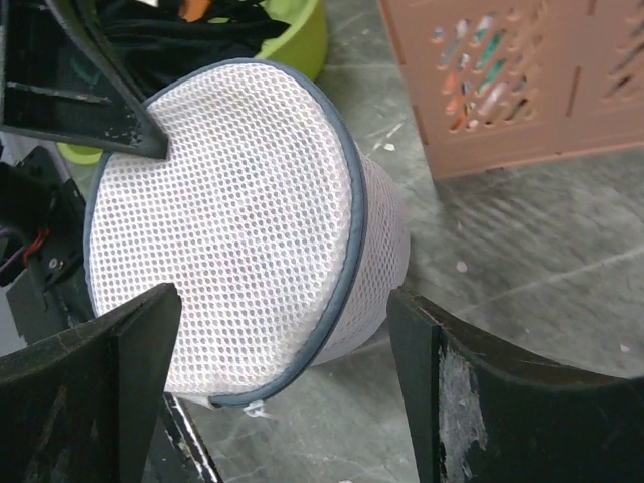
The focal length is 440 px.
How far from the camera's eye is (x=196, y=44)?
1.378ft

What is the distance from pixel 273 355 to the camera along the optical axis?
173 millimetres

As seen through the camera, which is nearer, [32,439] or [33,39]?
[32,439]

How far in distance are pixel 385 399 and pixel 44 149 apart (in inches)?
19.33

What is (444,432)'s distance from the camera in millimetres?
95

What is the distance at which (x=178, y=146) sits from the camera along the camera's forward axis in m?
0.22

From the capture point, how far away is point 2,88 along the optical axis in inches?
8.03

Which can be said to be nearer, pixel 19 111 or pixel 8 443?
pixel 8 443

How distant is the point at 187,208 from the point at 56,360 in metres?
0.14

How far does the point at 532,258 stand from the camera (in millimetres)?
284

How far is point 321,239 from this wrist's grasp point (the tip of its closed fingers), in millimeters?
33

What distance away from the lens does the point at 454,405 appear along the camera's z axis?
0.09m

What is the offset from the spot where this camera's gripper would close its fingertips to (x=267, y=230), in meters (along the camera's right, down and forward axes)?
(-0.010, -0.023, 0.038)

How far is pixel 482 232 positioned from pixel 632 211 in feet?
0.28

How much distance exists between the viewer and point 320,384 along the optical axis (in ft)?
0.99

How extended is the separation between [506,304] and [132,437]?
23.9 centimetres

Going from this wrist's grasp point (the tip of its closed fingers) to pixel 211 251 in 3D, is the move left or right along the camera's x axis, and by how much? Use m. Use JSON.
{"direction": "left", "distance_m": 0.038}

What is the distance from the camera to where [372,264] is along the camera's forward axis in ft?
0.66

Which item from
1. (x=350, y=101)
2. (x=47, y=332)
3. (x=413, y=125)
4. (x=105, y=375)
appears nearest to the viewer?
(x=105, y=375)

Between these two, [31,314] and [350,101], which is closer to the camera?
[350,101]

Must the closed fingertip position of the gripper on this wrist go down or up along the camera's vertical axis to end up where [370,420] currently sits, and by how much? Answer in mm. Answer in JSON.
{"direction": "down", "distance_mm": 97}

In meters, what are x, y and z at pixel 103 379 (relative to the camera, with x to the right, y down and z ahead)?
(-0.046, 0.029, 0.090)

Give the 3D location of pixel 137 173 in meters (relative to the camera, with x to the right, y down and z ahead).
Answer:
(-0.100, -0.037, 0.230)

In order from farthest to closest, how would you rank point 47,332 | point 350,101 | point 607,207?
point 47,332 → point 350,101 → point 607,207

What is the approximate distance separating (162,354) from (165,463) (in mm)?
246

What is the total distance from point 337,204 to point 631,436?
0.432 ft

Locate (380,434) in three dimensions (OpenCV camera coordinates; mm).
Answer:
(37, 122, 279)
